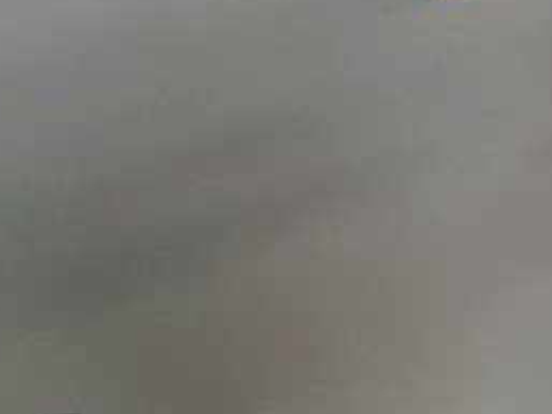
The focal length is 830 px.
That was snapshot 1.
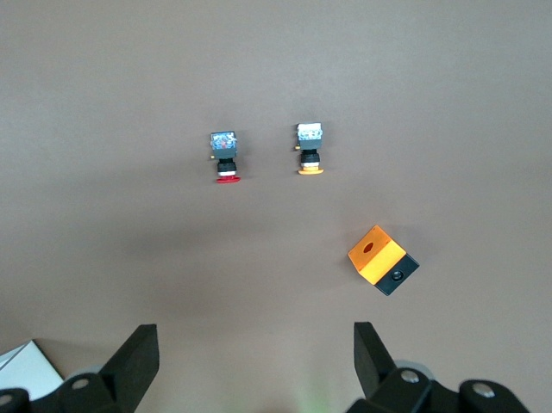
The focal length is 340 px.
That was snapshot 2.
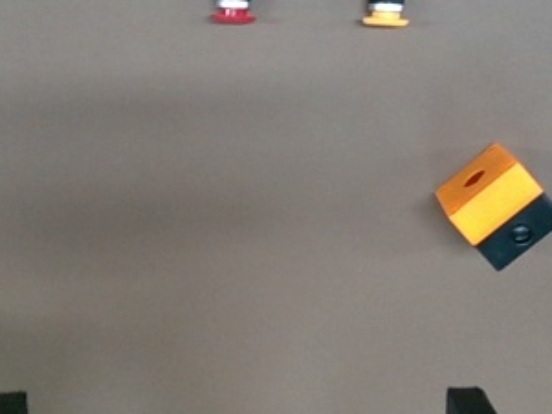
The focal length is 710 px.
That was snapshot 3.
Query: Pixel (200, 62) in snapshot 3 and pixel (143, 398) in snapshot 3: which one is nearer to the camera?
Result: pixel (200, 62) in snapshot 3
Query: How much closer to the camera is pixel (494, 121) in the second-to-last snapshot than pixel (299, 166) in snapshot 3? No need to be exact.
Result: 12 cm
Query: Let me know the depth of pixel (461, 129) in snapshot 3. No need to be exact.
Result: 63 cm
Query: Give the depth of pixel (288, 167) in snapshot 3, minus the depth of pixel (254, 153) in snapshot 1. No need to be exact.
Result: 10 cm
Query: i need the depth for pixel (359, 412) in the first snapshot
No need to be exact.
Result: 62 cm
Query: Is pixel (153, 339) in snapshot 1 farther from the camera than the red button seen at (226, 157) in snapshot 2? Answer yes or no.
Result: yes
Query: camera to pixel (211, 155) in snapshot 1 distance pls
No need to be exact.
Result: 55 cm
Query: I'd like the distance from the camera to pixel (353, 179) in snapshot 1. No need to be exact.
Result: 55 cm
